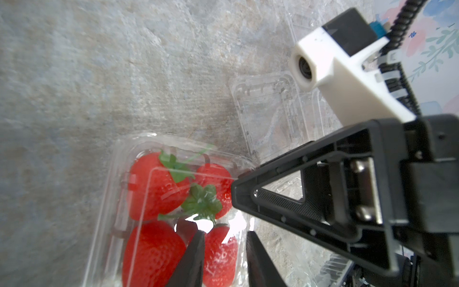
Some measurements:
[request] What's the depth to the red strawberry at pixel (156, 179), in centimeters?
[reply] 10 centimetres
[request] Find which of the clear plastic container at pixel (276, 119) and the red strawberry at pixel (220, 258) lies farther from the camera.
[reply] the clear plastic container
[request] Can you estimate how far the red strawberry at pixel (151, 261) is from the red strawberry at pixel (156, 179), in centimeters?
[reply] 4 centimetres
